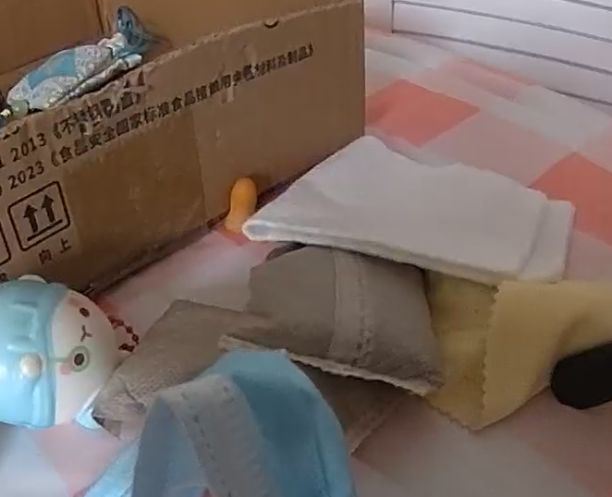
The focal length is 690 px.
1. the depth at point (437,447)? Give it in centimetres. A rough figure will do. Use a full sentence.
Point (437,447) is at a depth of 20 cm.
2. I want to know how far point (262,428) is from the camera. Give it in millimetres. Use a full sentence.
The range from the camera to point (262,428) is 121 mm.
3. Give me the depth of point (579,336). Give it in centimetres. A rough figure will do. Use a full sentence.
Point (579,336) is at a depth of 20 cm.
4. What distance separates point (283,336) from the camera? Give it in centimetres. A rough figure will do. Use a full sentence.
From the viewpoint of this photo, point (283,336) is 19 cm away.
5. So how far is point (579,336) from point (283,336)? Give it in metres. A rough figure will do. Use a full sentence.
distance from point (579,336) to point (283,336) is roughly 0.09 m
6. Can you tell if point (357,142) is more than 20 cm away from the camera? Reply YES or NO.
YES
